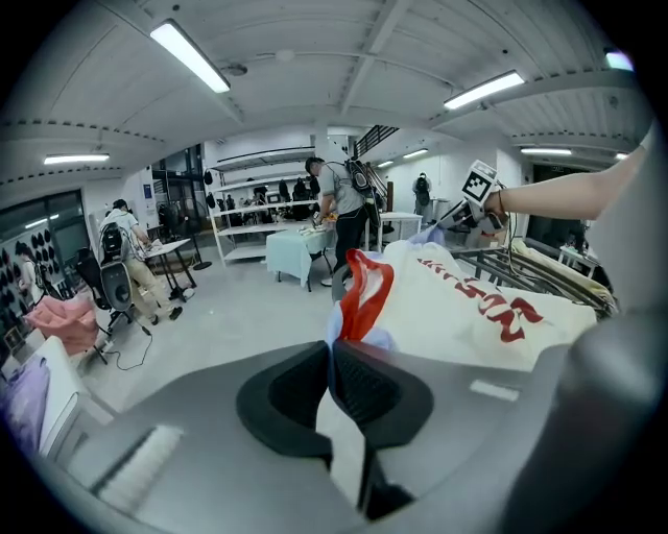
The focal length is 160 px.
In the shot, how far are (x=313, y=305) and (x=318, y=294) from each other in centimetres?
20.1

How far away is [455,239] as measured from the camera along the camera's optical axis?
3393 mm

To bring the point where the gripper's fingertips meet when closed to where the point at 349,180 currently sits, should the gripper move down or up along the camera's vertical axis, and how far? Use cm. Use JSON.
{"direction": "up", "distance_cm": 90.5}

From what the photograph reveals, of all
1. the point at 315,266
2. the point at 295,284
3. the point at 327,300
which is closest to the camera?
the point at 327,300

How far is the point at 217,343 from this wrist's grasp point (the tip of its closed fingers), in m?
1.60

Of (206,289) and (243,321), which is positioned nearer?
(243,321)

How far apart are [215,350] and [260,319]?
0.52 meters

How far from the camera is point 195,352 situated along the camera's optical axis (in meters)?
1.03

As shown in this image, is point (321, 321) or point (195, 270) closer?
point (321, 321)

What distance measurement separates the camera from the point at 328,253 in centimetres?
306.0

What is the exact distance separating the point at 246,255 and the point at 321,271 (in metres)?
1.55

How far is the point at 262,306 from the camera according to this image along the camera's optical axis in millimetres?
1665

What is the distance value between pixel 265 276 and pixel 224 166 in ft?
6.90

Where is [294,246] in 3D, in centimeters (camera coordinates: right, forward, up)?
(-36.5, 166.6, 17.9)

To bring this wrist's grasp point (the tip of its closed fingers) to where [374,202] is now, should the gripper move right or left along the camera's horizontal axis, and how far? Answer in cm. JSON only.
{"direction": "right", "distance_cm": 46.0}

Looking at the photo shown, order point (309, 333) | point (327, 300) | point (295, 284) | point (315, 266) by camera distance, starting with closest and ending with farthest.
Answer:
point (309, 333), point (327, 300), point (295, 284), point (315, 266)

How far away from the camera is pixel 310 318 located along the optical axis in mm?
1472

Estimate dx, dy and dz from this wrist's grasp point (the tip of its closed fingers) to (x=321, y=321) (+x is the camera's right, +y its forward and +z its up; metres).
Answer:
(-0.072, 1.315, -0.498)

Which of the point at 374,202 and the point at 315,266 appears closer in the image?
the point at 374,202

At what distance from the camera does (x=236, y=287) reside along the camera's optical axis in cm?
205.8

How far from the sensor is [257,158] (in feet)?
7.25

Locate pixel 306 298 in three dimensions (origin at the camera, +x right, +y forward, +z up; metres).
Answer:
(-0.257, 1.765, -0.408)

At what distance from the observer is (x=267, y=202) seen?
2622mm

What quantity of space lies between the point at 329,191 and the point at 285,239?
0.70 meters

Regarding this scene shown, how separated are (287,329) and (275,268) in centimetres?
86.8

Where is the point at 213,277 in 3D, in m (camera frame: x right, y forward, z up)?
(-1.979, 2.350, -0.254)

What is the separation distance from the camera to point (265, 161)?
8.315ft
